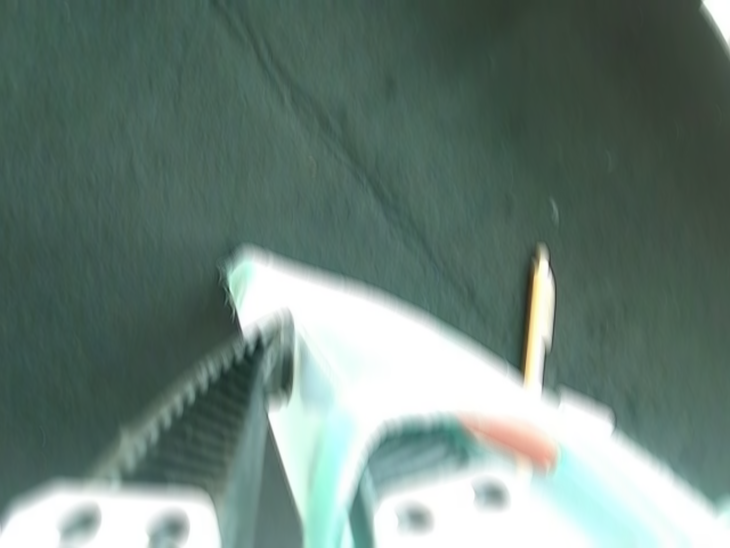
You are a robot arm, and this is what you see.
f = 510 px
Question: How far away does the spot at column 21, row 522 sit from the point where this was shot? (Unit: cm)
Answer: 7.1 cm

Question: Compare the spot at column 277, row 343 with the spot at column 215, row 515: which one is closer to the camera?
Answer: The spot at column 215, row 515

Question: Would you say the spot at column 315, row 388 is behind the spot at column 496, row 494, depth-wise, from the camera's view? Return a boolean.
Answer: True

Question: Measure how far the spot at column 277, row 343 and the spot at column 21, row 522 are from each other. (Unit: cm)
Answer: 7.0 cm

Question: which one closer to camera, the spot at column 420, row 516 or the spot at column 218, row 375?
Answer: The spot at column 420, row 516

